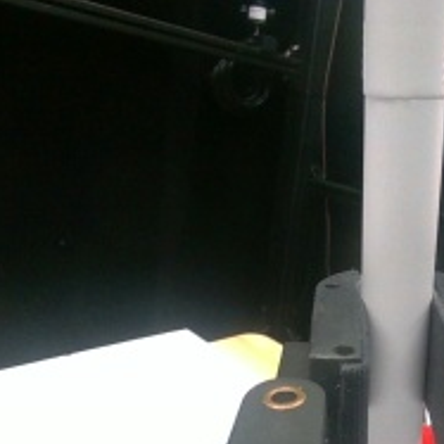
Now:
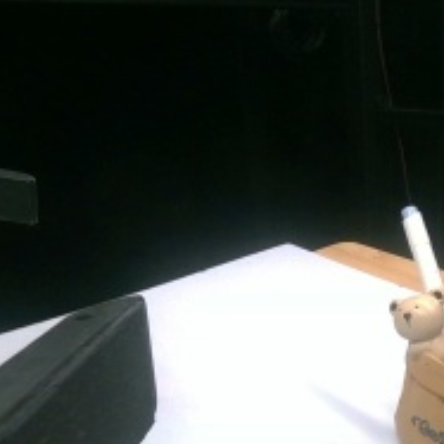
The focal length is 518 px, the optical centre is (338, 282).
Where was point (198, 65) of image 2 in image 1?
[124, 96]
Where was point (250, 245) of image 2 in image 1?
[147, 297]
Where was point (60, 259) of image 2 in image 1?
out of view
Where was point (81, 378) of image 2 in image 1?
on the gripper
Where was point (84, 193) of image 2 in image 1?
out of view
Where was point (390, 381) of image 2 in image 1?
out of view
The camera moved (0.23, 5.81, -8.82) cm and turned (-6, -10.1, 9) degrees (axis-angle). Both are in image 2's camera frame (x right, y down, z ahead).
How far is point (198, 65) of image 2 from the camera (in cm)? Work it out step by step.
In image 1: (124, 96)
Lens distortion: small
With the camera's turn undone = (124, 96) rotated by (6, 10.1, -9) degrees = (189, 74)
Disparity in x = 189 - 198 = -9 px, too small to triangulate
Depth ≈ 121.7 cm
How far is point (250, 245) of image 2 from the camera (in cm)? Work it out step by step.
In image 1: (147, 297)
Lens distortion: small
With the camera's turn undone = (147, 297) rotated by (6, 10.1, -9) degrees = (245, 265)
Disparity in y = 265 - 245 = 20 px
Pixels from centre = 265 - 282 = -17 px
Depth = (focal length × move down - pixels from centre × move ahead) / disparity = (518 × 5.81 - (-17) × (-8.82)) / 20 = (3009.58 - 149.94) / 20 = 2859.64 / 20 = 143.0 cm
